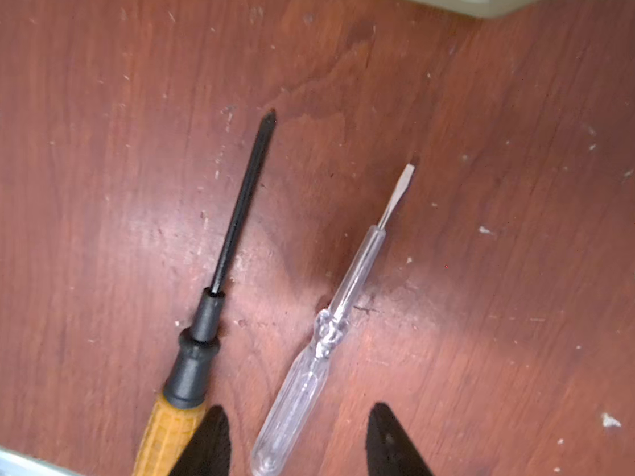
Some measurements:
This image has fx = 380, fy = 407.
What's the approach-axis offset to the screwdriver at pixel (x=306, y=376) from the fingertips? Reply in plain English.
The remaining forward travel before the fingers are even with the screwdriver at pixel (x=306, y=376) is 1.7 inches.
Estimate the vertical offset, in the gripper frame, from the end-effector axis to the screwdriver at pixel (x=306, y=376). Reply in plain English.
The TCP, moving up or down in the gripper frame to center on the screwdriver at pixel (x=306, y=376), needs to go 1.2 inches down.
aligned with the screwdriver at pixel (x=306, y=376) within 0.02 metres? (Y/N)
N
